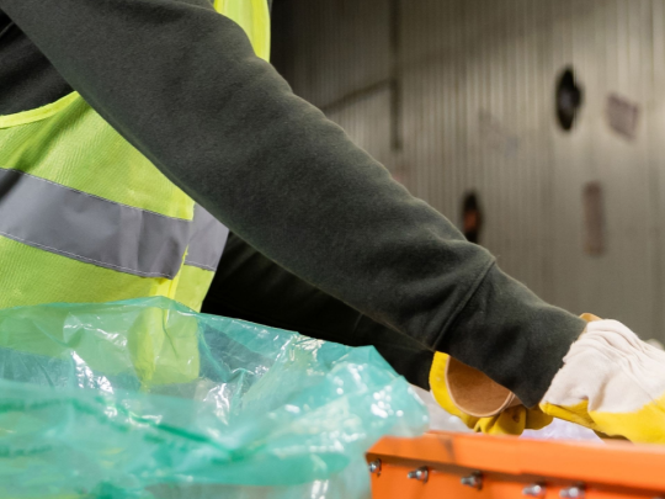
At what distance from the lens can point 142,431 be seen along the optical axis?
0.52 metres

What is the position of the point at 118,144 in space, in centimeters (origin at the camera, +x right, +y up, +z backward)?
(-20, 10, -86)

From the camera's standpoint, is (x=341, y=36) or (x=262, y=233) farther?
(x=341, y=36)

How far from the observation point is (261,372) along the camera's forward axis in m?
0.79

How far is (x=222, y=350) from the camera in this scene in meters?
0.81

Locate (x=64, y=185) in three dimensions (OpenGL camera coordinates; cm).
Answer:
(-25, 6, -85)

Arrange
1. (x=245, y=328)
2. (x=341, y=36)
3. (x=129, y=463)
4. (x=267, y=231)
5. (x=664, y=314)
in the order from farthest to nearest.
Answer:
1. (x=341, y=36)
2. (x=664, y=314)
3. (x=245, y=328)
4. (x=267, y=231)
5. (x=129, y=463)

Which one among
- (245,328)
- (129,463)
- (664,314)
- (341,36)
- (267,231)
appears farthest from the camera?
(341,36)

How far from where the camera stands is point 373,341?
1273 millimetres

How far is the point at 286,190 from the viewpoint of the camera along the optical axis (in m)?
0.69

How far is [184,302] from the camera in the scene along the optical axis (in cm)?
113

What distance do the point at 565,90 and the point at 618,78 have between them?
39cm

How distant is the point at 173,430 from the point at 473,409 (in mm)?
438

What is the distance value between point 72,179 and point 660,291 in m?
3.98

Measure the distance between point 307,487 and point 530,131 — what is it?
4.82 metres

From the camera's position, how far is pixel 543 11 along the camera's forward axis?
5.11 m

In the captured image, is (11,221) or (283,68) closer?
(11,221)

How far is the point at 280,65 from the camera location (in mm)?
8163

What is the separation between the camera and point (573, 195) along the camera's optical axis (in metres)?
4.92

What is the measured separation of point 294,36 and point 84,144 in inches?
289

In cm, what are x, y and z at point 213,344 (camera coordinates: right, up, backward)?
(-11, -9, -82)

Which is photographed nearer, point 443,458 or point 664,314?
point 443,458

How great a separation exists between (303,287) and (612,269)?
369 centimetres
